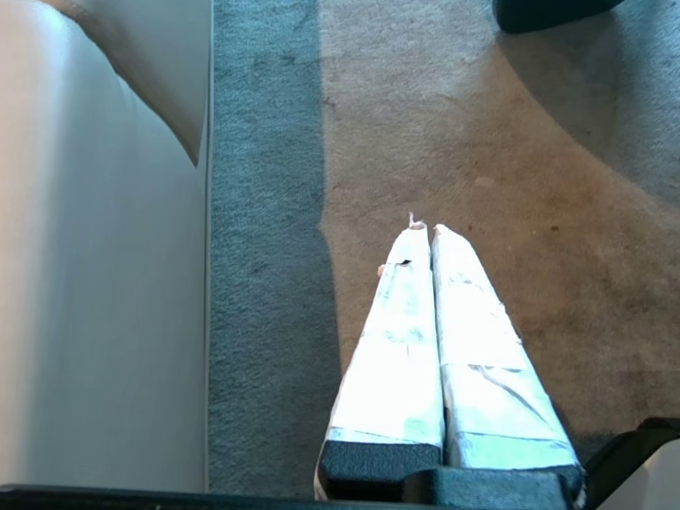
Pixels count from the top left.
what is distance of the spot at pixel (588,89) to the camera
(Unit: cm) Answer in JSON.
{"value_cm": 70.5}
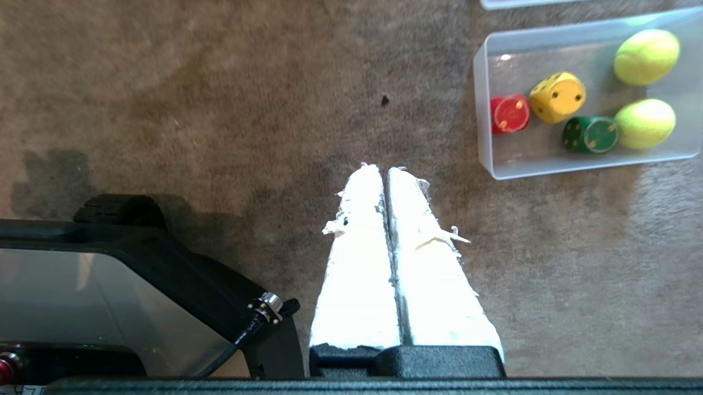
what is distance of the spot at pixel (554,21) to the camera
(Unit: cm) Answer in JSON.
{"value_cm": 47.5}
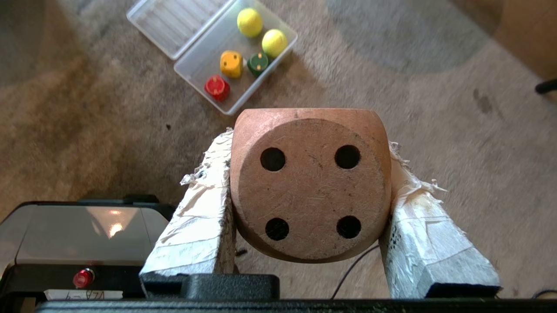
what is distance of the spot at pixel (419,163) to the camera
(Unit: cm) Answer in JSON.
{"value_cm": 73.1}
